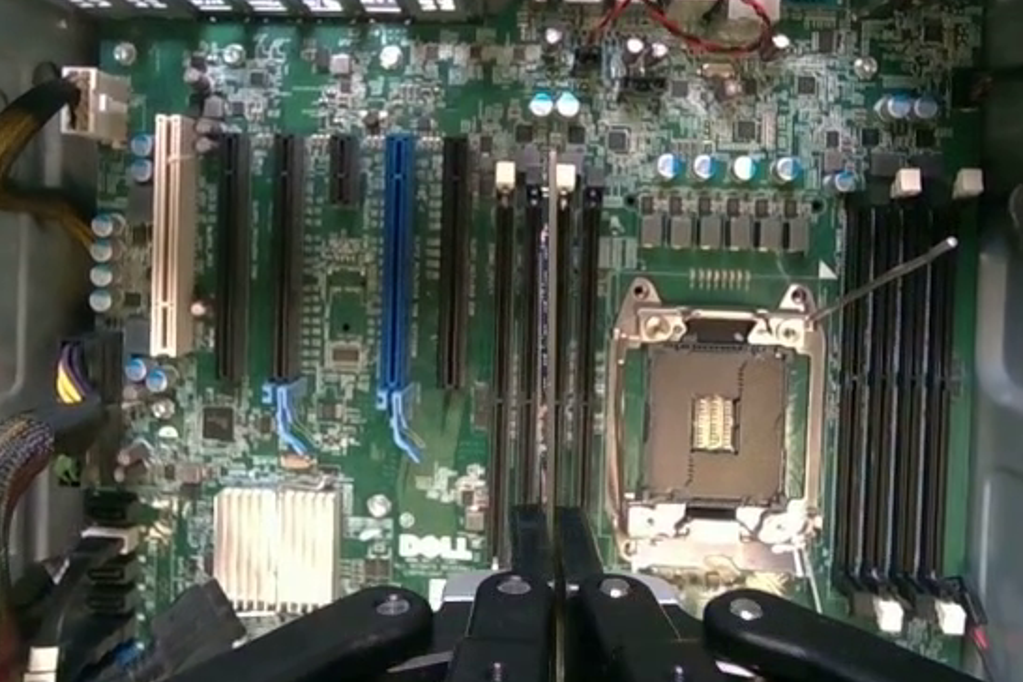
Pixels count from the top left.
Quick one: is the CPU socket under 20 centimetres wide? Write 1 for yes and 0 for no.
1

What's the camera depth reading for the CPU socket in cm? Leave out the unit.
26.7

